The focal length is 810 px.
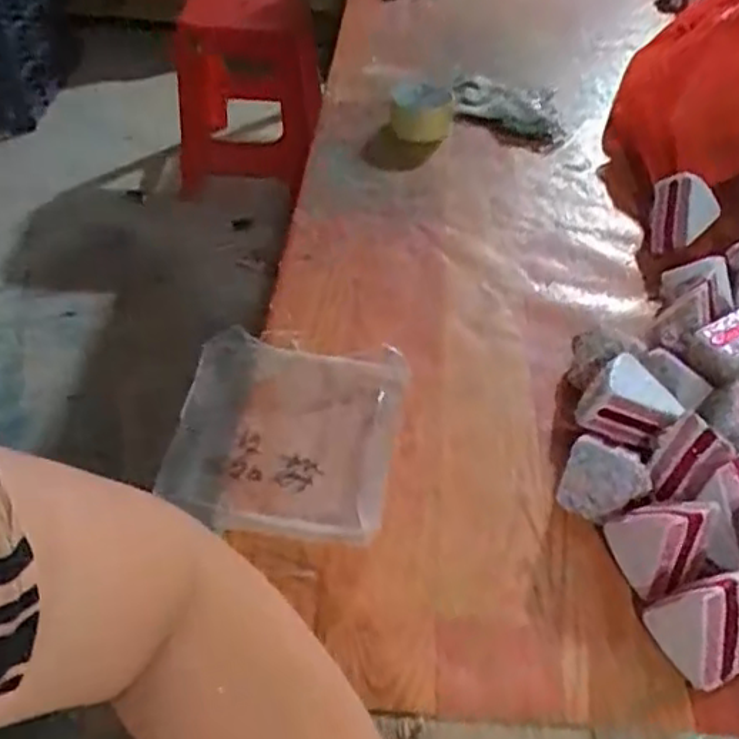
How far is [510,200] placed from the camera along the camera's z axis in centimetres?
98.7

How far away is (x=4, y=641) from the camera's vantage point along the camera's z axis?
200 millimetres

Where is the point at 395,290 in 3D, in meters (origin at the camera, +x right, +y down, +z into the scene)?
(0.027, -0.082, 0.832)

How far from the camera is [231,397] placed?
737mm

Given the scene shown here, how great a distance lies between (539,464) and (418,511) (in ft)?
0.414

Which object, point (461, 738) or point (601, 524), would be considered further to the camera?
point (601, 524)

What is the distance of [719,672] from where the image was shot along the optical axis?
554 millimetres

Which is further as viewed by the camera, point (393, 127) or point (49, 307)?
point (49, 307)

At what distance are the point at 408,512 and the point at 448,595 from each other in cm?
7.2

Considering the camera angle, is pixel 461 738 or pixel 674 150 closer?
pixel 461 738

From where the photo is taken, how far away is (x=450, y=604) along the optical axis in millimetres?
600

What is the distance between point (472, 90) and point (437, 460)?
598 millimetres

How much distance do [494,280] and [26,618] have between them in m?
0.679

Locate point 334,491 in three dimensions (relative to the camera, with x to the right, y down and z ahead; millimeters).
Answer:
(-29, 101, 670)

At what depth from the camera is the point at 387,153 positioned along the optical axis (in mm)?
1011

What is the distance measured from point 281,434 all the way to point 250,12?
1555 mm

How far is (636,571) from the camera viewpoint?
1.972ft

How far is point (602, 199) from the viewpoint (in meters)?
0.945

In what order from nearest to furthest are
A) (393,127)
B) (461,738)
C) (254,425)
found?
(461,738), (254,425), (393,127)

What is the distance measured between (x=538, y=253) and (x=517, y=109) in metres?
0.255

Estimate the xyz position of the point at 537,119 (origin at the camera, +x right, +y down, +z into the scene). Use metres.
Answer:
(0.220, -0.329, 1.049)

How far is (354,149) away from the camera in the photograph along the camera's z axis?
1004 millimetres

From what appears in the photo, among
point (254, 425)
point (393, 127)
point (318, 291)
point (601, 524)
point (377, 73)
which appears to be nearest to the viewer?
point (601, 524)
